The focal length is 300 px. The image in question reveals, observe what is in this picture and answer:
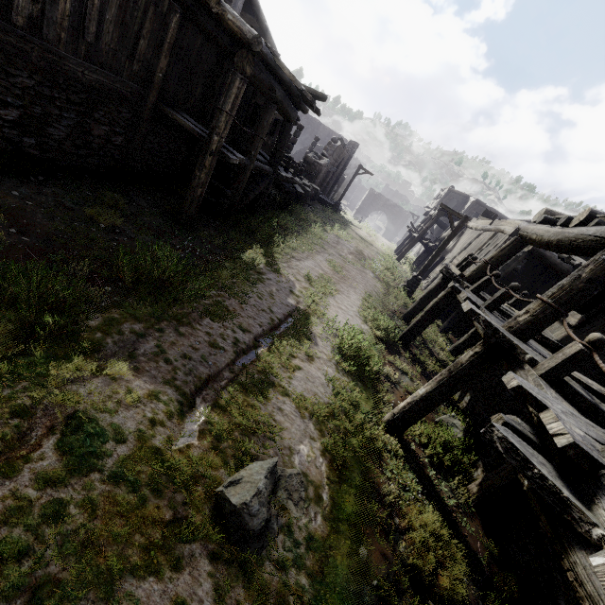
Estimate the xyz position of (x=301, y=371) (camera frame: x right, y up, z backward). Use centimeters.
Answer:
(-3, -134, -584)

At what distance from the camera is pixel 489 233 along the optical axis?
57.3 ft

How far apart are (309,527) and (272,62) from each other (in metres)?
9.91

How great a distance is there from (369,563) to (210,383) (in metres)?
3.11

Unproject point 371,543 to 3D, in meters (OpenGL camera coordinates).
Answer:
(0.93, -3.22, -4.04)

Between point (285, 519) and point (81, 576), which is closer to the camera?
point (81, 576)

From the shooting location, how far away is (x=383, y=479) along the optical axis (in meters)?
4.95

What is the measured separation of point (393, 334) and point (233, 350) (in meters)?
6.67

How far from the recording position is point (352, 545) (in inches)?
146

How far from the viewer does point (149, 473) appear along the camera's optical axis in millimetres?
3125

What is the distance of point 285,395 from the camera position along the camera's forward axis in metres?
5.09

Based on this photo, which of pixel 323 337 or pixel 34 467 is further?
pixel 323 337

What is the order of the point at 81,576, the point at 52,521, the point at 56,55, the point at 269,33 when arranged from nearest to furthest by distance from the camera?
the point at 81,576
the point at 52,521
the point at 56,55
the point at 269,33

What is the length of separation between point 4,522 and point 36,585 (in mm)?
534

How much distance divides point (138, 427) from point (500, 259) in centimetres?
946

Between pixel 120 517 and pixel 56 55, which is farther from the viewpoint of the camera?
pixel 56 55

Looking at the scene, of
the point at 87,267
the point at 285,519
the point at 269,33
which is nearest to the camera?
the point at 285,519

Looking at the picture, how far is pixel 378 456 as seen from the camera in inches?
208

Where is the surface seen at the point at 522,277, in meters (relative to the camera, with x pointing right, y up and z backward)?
(10.68, 1.22, -14.70)

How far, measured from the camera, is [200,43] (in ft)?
28.1

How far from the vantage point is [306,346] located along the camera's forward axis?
6.71 m

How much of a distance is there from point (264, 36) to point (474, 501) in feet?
64.8

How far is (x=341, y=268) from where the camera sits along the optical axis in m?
13.2
